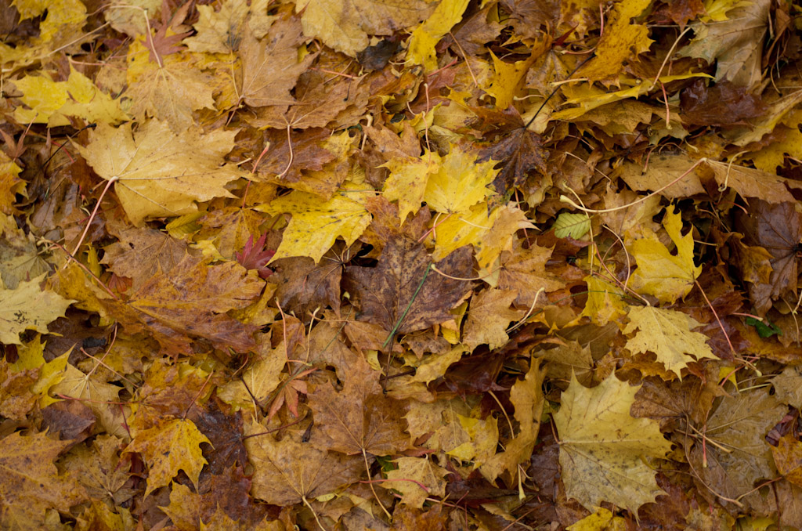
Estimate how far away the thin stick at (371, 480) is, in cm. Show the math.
Opposite edges: (361, 448), (389, 521)
Physical size ≈ 6.9 cm
Apparent size = sqrt((389 - 361)^2 + (521 - 448)^2) = 78 px
Focal length ≈ 1270 px
Depth = focal length * physical size / apparent size = 1270 * 6.9 / 78 = 112.3 cm
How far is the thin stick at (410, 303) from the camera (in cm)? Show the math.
Opposite edges: (431, 264), (384, 347)
Physical size ≈ 8.5 cm
Apparent size = sqrt((431 - 384)^2 + (347 - 264)^2) = 95 px
Depth = focal length * physical size / apparent size = 1270 * 8.5 / 95 = 113.6 cm
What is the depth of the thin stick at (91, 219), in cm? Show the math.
Opposite edges: (115, 175), (71, 255)
Physical size ≈ 8.5 cm
Apparent size = sqrt((115 - 71)^2 + (255 - 175)^2) = 91 px
Depth = focal length * physical size / apparent size = 1270 * 8.5 / 91 = 118.6 cm
